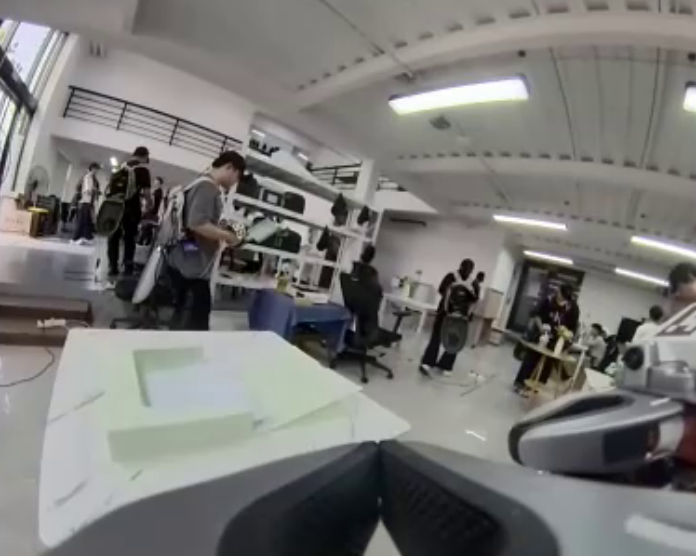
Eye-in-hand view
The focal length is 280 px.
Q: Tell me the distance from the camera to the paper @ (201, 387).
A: approximately 0.56 meters
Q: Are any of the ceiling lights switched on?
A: Yes, several ceiling lights are on.
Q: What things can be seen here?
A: People, shelves, tables, an office chair, a shallow box, ceiling lights, railings, gripper jaws
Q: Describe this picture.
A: Several people stand and work in a bright indoor workspace with shelves and tables, seen past dark gripper jaws and a white table holding a shallow open box.
